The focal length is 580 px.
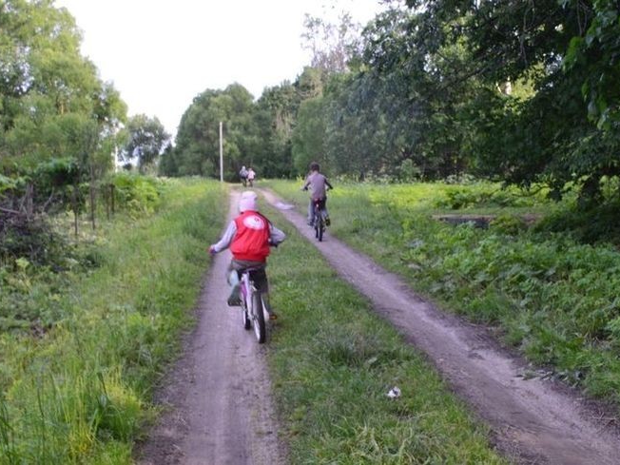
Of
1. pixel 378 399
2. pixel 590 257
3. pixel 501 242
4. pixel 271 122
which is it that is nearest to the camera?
pixel 378 399

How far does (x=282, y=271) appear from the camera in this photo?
1057 cm

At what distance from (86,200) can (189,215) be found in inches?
140

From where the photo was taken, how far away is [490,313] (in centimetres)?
793

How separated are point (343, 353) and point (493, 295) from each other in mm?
3237

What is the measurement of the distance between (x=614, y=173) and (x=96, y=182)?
13.6 meters

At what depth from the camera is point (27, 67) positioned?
137 feet

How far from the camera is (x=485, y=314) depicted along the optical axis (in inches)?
314

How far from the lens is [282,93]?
69858mm

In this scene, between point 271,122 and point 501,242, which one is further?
point 271,122

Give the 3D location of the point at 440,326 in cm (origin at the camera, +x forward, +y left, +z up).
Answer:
(782, -175, -126)

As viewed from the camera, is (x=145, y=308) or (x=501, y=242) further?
(x=501, y=242)

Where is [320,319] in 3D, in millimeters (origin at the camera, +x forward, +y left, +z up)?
(7419, -138, -1098)

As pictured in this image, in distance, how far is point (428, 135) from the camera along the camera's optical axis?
12922 mm

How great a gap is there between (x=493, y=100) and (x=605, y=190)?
13.0ft

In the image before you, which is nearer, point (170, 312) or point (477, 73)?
point (170, 312)

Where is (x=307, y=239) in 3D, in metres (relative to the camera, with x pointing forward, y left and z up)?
(15.26, 0.06, -0.17)

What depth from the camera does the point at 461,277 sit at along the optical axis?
962 cm

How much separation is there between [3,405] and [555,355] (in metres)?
5.28

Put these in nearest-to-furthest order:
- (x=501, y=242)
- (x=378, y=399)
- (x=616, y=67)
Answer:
(x=378, y=399), (x=616, y=67), (x=501, y=242)

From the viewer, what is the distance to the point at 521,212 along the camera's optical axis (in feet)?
54.9

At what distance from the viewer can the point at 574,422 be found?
16.3 feet

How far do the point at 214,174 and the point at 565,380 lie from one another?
212ft
